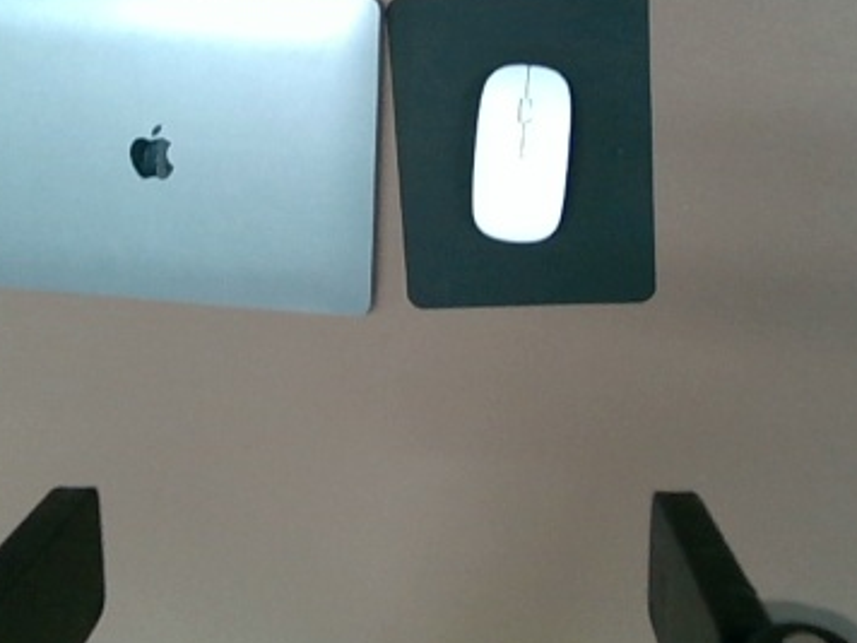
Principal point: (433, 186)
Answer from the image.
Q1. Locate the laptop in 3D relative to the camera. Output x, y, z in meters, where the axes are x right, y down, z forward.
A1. (-0.189, -0.030, 0.624)

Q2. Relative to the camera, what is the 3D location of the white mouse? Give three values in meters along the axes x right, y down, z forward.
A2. (0.058, -0.053, 0.588)

